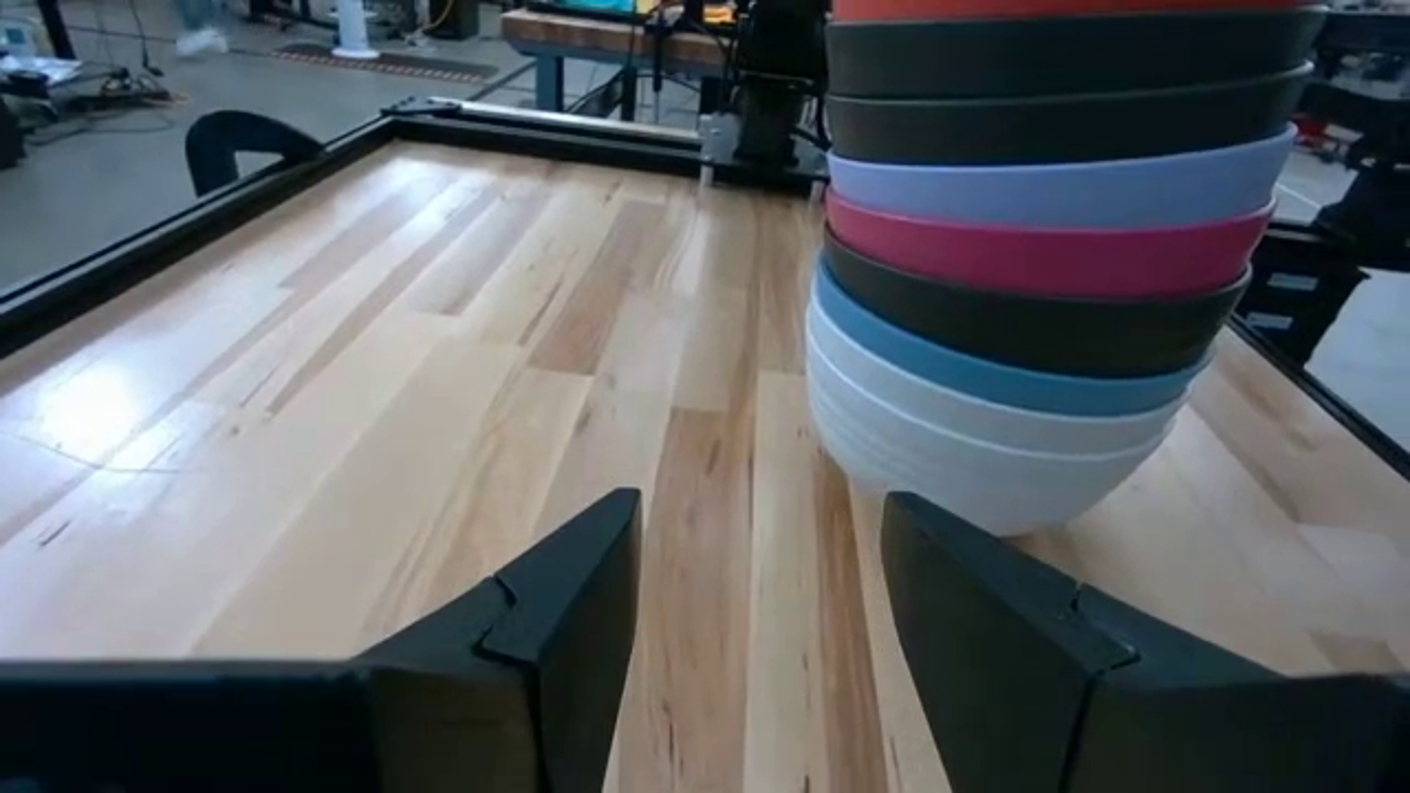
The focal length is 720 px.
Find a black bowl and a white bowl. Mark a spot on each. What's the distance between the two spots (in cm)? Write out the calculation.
Black bowl: pixel (1049, 333), depth ≈ 21.3 cm
White bowl: pixel (992, 421), depth ≈ 22.4 cm
Difference across the image ≈ 3.0 cm
Depth difference = 22.4 − 21.3 = 1.1 cm
Total distance = √(difference across the image² + depth difference²) = √(3.0² + 1.1²) = 3.2 cm
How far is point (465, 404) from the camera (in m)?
0.35
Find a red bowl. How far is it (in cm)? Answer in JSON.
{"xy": [1065, 263], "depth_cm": 20.4}
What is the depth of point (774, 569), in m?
0.28
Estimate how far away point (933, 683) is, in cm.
8.9
